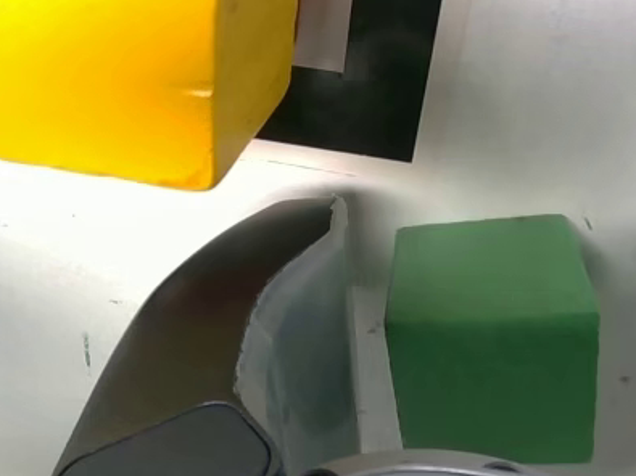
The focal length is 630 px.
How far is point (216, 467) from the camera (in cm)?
6.8
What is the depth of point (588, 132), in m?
0.137
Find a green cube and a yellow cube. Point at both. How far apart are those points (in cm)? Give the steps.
Green cube: at (491, 312), depth ≈ 11.6 cm
Yellow cube: at (82, 23), depth ≈ 5.9 cm
Difference in the image plane ≈ 6.1 cm
Depth difference = 11.6 − 5.9 = 5.7 cm
Distance = √(difference in the image plane² + depth difference²) = √(6.1² + 5.7²) = 8.3 cm
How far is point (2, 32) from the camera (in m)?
0.060
